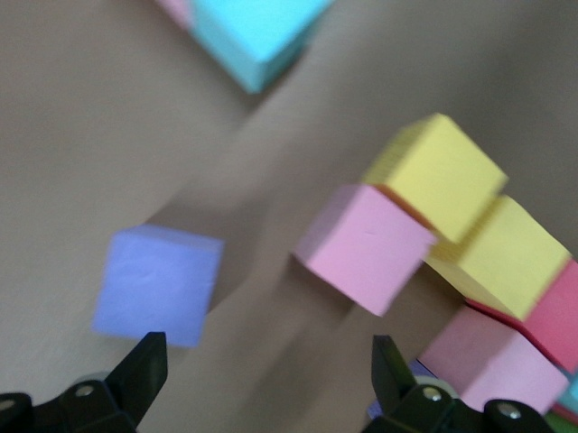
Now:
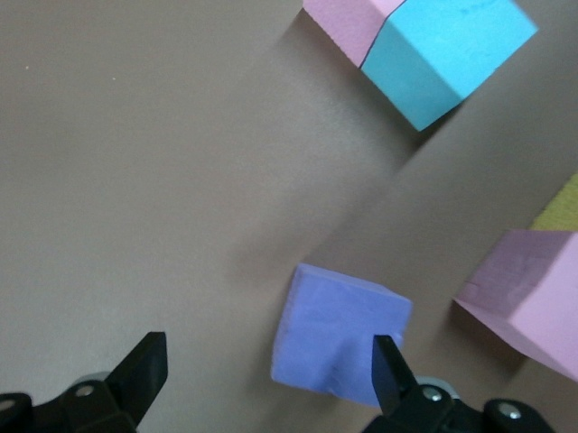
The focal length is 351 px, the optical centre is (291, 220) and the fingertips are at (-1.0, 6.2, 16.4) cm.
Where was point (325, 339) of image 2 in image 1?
[141, 290]
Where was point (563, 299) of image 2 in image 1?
[354, 244]
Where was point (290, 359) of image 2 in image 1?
[110, 310]
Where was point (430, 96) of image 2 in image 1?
[238, 61]
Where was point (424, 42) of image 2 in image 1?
[224, 8]
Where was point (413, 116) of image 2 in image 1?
[239, 80]
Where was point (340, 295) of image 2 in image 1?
[151, 249]
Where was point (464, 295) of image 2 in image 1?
[297, 246]
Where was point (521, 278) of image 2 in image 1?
[329, 228]
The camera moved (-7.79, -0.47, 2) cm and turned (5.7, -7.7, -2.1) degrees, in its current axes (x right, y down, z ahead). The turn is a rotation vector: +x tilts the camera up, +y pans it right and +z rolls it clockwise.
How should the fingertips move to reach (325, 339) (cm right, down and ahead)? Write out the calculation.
In image 1: (141, 290)
Lens distortion: small
Corrected for the turn = (141, 290) rotated by (-5.7, 7.7, 2.1) degrees = (188, 318)
Disparity in x = 188 − 325 = -137 px
Pixels from centre = 188 − 291 = -103 px
Depth = (focal length × move right − pixels from centre × move ahead) / disparity = (351 × (-7.79) − (-103) × 2) / (-137) = (-2734.29 − (-206)) / (-137) = -2528.29 / (-137) = 18.5 cm
Right of the camera = (x − centre x) × depth / focal length = (325 − 291) × 18.5 / 351 = 1.8 cm
Down from the camera = (y − centre y) × depth / focal length = (339 − 220) × 18.5 / 351 = 6.3 cm
Offset = (right, down, depth) − fingertips = (1.8, 6.3, 18.5) − (-1.0, 6.2, 16.4) = (2.8, 0.1, 2.1) cm
Between the fingers? no
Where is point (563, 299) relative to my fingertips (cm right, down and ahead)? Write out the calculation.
In image 1: (354, 244)
Lens distortion: small
Corrected for the turn = (354, 244) rotated by (-5.7, 7.7, 2.1) degrees = (404, 284)
Disparity in x = 404 − 563 = -159 px
Pixels from centre = 404 − 291 = 113 px
Depth = (focal length × move right − pixels from centre × move ahead) / disparity = (351 × (-7.79) − 113 × 2) / (-159) = (-2734.29 − 226) / (-159) = -2960.29 / (-159) = 18.6 cm
Right of the camera = (x − centre x) × depth / focal length = (563 − 291) × 18.6 / 351 = 14.4 cm
Down from the camera = (y − centre y) × depth / focal length = (299 − 220) × 18.6 / 351 = 4.2 cm
Offset = (right, down, depth) − fingertips = (14.4, 4.2, 18.6) − (-1.0, 6.2, 16.4) = (15.4, -2.0, 2.2) cm
Between the fingers? no
